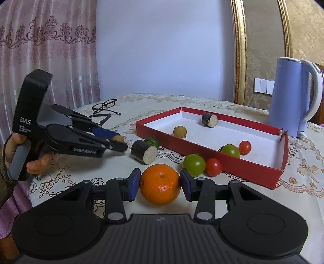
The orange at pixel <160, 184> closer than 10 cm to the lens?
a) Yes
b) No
b
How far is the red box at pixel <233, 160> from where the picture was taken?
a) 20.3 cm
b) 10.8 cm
a
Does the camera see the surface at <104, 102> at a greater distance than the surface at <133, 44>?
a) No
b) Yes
a
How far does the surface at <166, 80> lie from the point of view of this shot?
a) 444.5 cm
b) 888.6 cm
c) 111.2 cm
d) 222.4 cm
c
